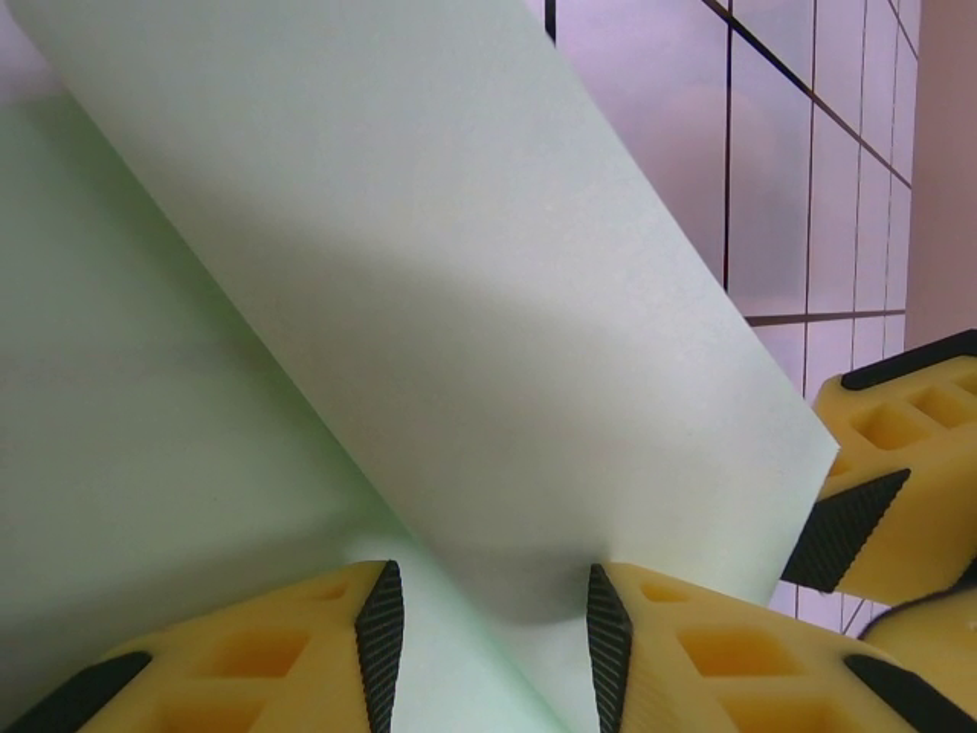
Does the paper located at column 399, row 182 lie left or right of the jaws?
Left
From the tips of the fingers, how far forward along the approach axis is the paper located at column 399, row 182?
0.01 m
